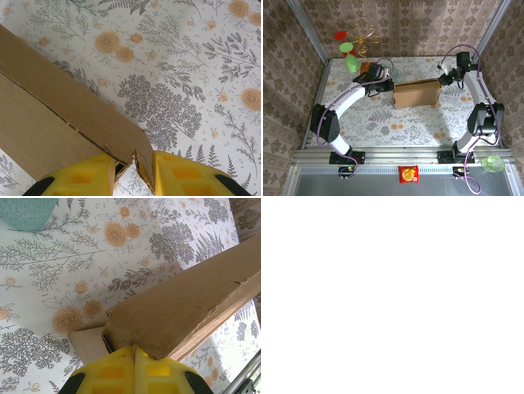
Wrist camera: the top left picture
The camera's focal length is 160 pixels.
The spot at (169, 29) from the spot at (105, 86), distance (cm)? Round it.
16 cm.
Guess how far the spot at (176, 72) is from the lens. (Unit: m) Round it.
0.29 m.
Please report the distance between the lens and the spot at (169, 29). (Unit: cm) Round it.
30 cm.
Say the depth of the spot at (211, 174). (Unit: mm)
64 mm.
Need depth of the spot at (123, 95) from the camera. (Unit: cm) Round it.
28 cm.
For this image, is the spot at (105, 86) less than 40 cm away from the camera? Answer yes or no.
Yes.
